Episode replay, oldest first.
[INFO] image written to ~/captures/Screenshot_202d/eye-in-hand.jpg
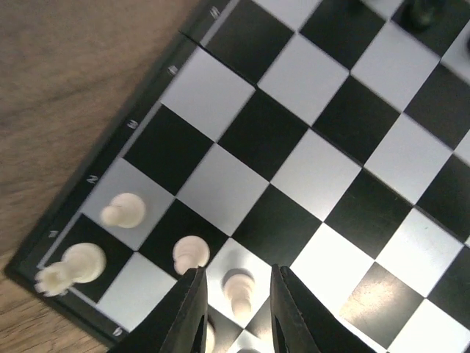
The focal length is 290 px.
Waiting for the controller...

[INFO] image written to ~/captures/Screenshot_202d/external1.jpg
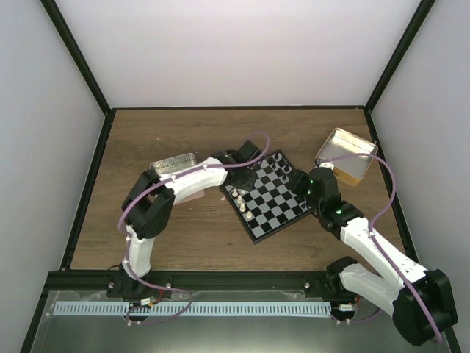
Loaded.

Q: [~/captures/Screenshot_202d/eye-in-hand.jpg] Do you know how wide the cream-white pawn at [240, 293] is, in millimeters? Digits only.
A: 13
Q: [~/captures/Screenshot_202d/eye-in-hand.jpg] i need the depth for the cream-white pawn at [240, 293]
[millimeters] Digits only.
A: 127
